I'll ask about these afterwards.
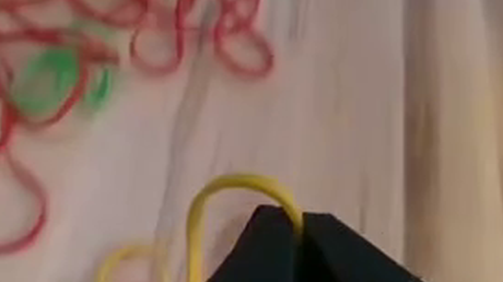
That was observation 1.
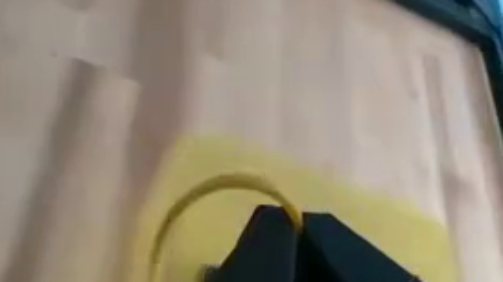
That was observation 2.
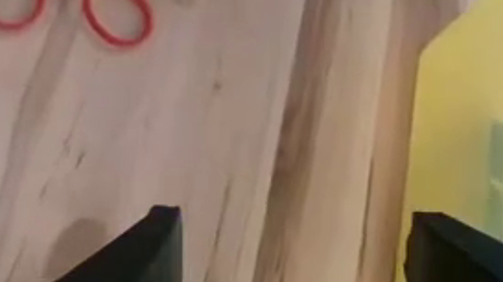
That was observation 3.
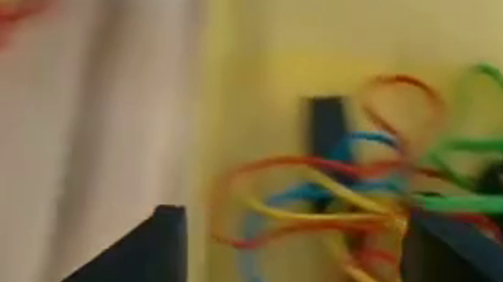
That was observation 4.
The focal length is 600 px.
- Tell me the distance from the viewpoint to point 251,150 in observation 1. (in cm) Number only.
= 24.7
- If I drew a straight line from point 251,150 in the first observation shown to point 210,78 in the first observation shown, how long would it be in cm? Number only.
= 3.9
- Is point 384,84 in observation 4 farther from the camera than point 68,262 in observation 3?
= yep
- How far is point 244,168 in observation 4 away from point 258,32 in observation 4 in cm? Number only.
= 7.3
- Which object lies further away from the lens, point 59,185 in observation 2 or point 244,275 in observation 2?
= point 59,185 in observation 2
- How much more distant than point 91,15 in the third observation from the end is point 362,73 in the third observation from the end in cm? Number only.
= 12.6
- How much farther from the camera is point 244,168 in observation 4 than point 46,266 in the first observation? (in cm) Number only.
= 5.0
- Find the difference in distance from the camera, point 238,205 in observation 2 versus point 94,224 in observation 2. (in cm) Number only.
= 5.0
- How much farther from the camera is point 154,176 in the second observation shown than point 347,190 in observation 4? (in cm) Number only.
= 13.3
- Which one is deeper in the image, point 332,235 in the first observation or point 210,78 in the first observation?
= point 210,78 in the first observation
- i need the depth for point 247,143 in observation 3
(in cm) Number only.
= 23.9
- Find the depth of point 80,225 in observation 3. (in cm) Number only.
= 20.6
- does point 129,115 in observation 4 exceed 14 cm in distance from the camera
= yep
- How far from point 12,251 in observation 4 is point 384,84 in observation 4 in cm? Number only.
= 18.1
